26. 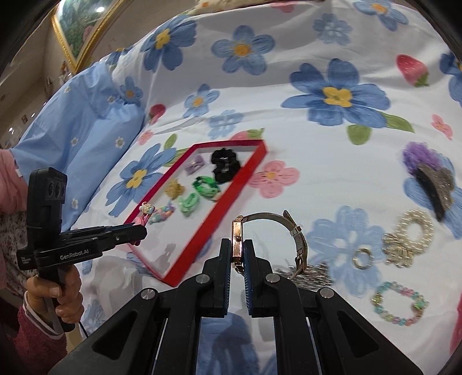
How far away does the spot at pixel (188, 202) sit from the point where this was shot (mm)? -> 313 millimetres
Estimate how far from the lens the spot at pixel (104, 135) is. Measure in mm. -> 562 millimetres
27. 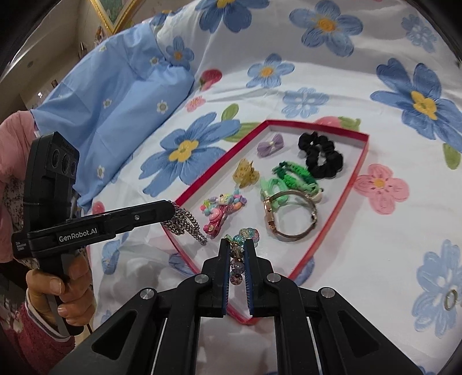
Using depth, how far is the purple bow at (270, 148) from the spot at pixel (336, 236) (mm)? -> 183 millimetres
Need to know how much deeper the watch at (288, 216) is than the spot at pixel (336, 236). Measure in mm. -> 41 millimetres
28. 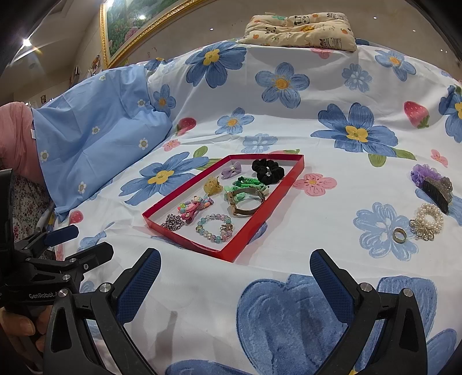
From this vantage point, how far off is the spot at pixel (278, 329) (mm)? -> 109 millimetres
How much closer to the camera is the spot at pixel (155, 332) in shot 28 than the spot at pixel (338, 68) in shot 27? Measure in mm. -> 174 millimetres
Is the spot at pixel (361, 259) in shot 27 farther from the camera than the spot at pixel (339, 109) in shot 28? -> no
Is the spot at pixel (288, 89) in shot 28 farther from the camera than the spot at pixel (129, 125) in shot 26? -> no
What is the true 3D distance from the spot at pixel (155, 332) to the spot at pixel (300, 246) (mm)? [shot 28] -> 181 millimetres
